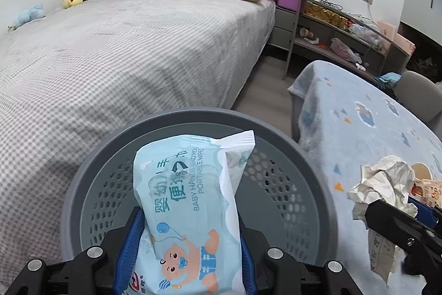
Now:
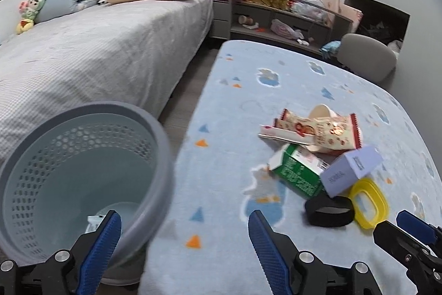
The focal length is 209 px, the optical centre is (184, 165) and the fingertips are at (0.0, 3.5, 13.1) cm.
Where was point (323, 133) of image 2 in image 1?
[427, 195]
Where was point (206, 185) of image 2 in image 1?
[349, 237]
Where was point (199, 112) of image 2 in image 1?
[327, 147]
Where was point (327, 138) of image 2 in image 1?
[429, 200]
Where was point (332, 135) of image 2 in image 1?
[432, 198]
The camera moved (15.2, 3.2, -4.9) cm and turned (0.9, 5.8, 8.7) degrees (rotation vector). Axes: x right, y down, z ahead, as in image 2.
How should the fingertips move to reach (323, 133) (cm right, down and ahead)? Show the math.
In image 1: (427, 195)
Lens distortion: too large to triangulate
Estimated depth ≈ 20.8 cm
Right of the camera ≈ 16.7 cm
Down from the camera ≈ -3.9 cm
Offset = (right, down, depth) − fingertips = (16.7, -3.9, 20.8) − (0.0, 3.5, 13.1) = (16.7, -7.4, 7.7) cm
Would closing now pinch that exact spot? no
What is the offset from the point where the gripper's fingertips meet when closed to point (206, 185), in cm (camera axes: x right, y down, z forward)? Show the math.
In image 1: (349, 237)
Lens distortion: too large to triangulate
Estimated depth ≈ 23.6 cm
Right of the camera = (x − centre x) × depth / focal length = (206 − 184) × 23.6 / 209 = 2.5 cm
Down from the camera = (y − centre y) × depth / focal length = (185 − 165) × 23.6 / 209 = 2.3 cm
Offset = (right, down, depth) − fingertips = (2.5, 2.3, 23.6) − (0.0, 3.5, 13.1) = (2.5, -1.2, 10.5) cm
Would closing now pinch that exact spot? no
